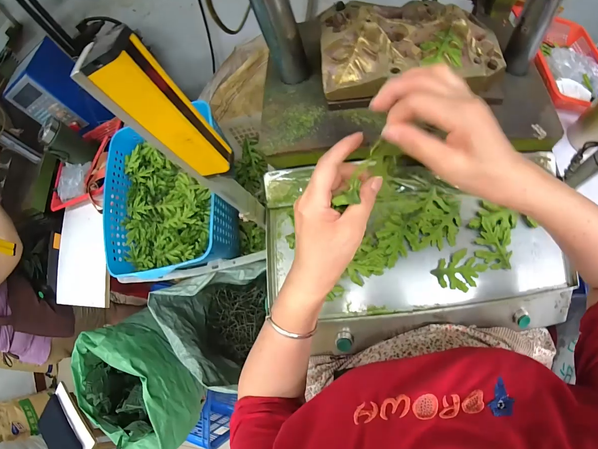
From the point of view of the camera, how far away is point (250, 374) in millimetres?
325

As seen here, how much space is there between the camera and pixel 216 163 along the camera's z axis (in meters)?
0.30

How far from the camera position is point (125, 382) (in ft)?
2.15

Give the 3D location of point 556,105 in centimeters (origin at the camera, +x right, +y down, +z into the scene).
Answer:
(48.3, -24.6, 40.8)

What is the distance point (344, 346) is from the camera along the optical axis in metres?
0.44

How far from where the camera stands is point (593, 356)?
0.515 ft

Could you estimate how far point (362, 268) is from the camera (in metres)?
0.44

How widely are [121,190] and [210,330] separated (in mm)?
465

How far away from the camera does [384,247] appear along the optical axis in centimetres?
44.6

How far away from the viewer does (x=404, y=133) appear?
0.21 meters

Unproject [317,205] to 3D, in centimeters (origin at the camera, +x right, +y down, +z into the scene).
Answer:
(1.5, -1.5, 25.1)

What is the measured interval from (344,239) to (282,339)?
127 millimetres

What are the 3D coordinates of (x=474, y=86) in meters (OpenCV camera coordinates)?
(0.243, -0.207, 0.361)

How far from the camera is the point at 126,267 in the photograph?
0.62m
